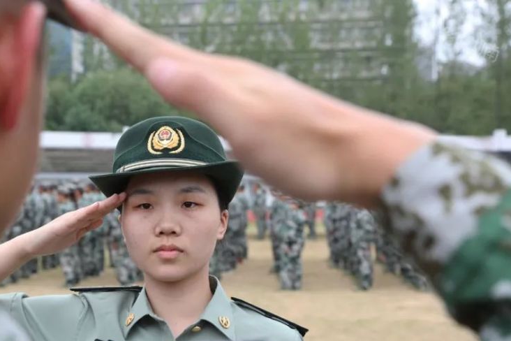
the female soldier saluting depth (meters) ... 1.56
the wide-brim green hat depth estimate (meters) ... 1.55
